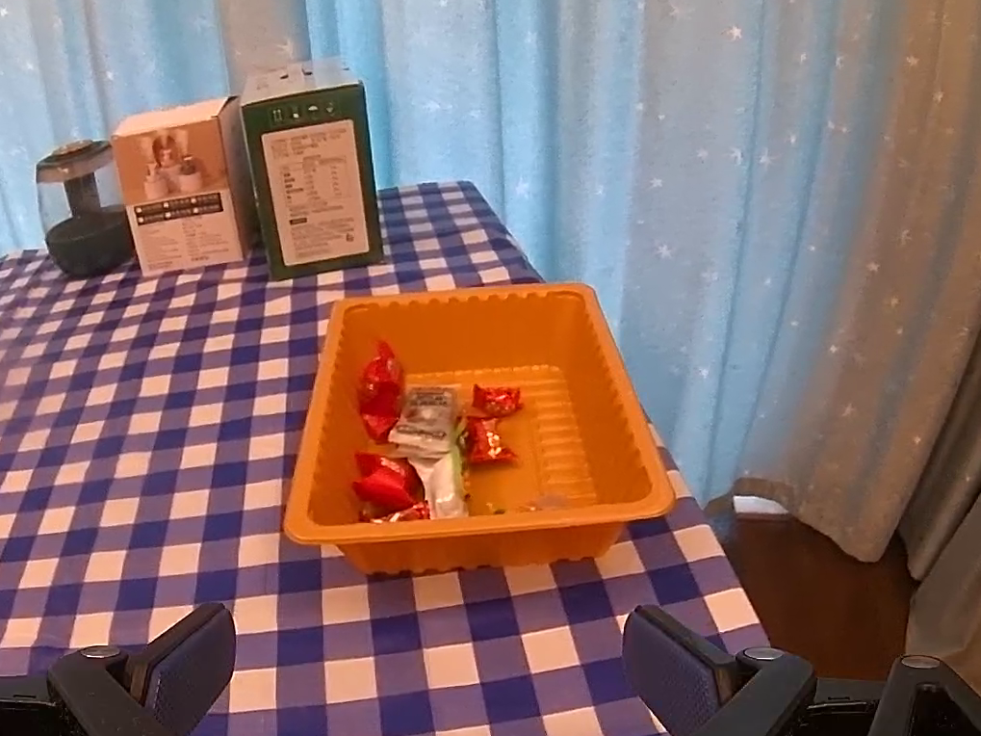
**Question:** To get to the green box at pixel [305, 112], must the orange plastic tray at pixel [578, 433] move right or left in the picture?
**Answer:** left

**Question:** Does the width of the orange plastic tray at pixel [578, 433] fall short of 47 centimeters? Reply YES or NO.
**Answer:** YES

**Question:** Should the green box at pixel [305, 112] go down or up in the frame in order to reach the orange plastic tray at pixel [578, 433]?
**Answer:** down

